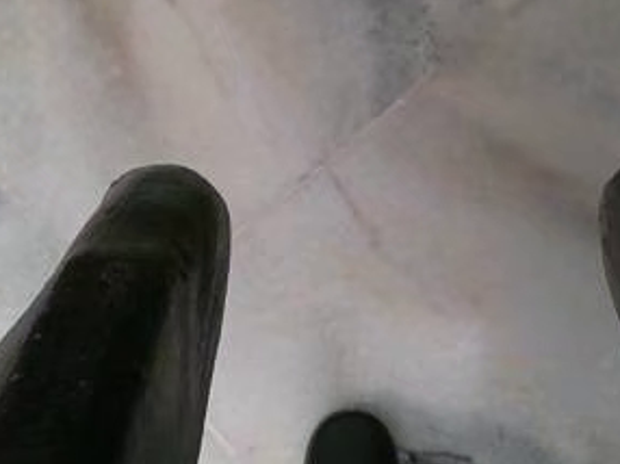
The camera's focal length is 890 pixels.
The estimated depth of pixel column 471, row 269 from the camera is 67.7 centimeters.
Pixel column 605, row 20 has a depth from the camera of 69.4 centimeters.
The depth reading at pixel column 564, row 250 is 67.6 centimeters.
